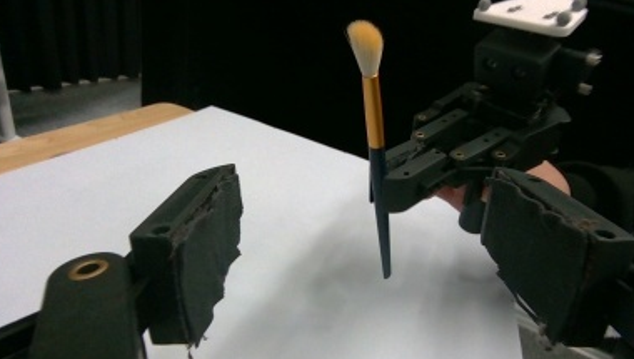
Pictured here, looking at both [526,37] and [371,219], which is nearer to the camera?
[526,37]

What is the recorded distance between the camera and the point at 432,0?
0.891 metres

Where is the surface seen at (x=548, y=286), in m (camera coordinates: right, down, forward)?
(0.053, 0.024, 0.081)

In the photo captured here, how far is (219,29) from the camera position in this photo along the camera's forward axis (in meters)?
1.283

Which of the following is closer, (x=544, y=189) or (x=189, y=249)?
(x=189, y=249)

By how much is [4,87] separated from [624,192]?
6.099 ft

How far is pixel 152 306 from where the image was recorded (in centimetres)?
6.6

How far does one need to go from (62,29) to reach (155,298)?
2.468m

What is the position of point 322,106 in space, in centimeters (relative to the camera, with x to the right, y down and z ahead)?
(1.9, -23.4, 115.6)

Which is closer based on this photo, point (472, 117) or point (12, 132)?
point (472, 117)

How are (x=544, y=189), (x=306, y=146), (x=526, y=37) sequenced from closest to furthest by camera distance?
(x=544, y=189), (x=526, y=37), (x=306, y=146)

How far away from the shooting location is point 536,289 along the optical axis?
84mm

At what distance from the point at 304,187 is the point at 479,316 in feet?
0.784

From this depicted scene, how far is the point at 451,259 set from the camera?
38.7 centimetres

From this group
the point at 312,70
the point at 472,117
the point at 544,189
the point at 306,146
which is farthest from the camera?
the point at 312,70

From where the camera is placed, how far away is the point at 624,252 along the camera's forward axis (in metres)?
0.069

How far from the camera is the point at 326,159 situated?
1.774 ft

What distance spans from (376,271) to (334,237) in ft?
0.186

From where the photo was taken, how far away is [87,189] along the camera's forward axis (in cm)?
36.5

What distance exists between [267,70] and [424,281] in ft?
3.399

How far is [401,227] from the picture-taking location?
42.1cm

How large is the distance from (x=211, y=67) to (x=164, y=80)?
210mm

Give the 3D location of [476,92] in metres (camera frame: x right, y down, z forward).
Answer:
(0.103, -0.056, 0.229)
